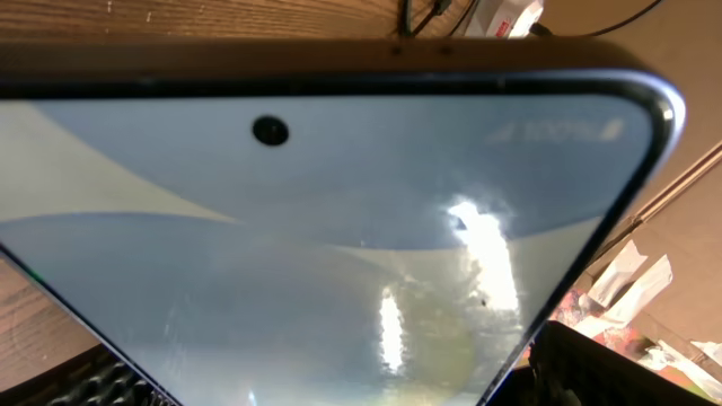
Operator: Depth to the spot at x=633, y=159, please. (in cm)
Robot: 4.4 cm
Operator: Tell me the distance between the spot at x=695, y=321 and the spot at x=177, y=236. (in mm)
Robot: 1119 mm
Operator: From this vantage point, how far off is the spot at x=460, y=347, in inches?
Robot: 2.7 in
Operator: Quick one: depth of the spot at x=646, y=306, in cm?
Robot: 85.4 cm
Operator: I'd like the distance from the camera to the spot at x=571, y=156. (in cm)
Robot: 4.4 cm
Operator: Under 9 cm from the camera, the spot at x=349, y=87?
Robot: Yes
